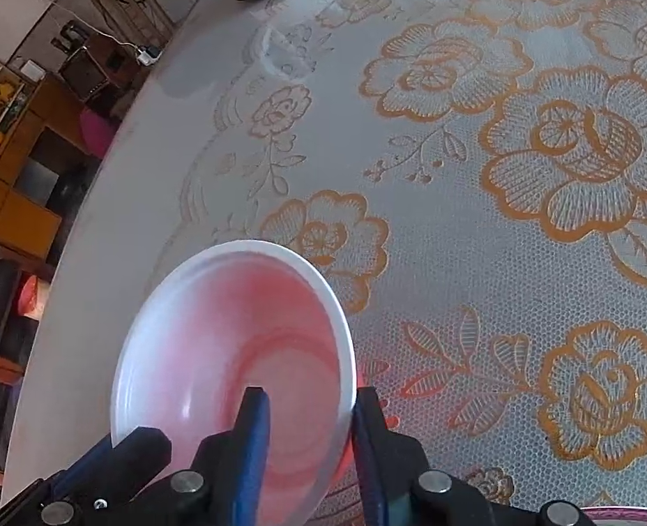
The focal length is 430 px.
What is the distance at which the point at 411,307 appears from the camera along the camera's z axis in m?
0.187

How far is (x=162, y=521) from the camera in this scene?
6.3 cm

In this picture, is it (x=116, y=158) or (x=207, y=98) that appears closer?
(x=207, y=98)

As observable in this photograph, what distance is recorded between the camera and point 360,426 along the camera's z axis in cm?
10.1

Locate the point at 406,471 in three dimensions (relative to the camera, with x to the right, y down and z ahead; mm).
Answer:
(18, 43, 82)

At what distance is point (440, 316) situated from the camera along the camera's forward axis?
0.178 m

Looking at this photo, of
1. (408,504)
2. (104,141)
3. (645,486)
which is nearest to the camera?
(408,504)

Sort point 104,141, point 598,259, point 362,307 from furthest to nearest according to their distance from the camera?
point 104,141, point 362,307, point 598,259

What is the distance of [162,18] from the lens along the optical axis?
1824 millimetres

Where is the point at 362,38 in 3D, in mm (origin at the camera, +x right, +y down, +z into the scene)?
(32, -178, 305)

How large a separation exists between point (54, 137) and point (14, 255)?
0.814 metres

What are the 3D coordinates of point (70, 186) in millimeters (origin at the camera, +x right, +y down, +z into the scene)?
(-1689, -535, 2496)

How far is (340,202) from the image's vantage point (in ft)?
0.778

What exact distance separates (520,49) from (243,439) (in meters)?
0.258

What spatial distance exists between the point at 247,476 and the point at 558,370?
0.399 ft

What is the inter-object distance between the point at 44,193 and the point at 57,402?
9.059 feet

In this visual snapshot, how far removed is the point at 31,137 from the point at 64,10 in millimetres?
826

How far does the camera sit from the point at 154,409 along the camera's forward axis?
0.162 meters

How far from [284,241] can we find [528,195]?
0.443 feet

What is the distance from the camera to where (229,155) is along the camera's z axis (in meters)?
0.318

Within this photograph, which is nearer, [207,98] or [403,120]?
[403,120]

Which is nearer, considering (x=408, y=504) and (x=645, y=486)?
(x=408, y=504)

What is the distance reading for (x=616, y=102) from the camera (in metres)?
0.174
